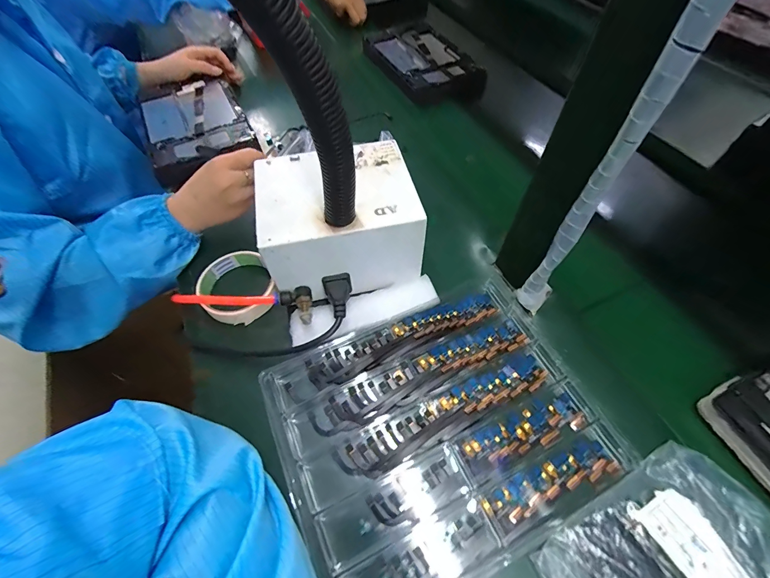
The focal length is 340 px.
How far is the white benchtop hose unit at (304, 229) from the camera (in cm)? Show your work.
Opposite edges: (255, 220), (426, 220)
True size: about 18.3 cm
Size in pixels = 426 - 255 = 171 px
Depth = focal length * true size / size in pixels = 340 * 18.3 / 171 = 36.4 cm
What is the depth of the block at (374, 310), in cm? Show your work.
Opposite edges: (290, 332), (435, 289)
True size: about 16.1 cm
Size in pixels = sqrt((435 - 290)^2 + (332 - 289)^2) = 151 px
Depth = focal length * true size / size in pixels = 340 * 16.1 / 151 = 36.3 cm
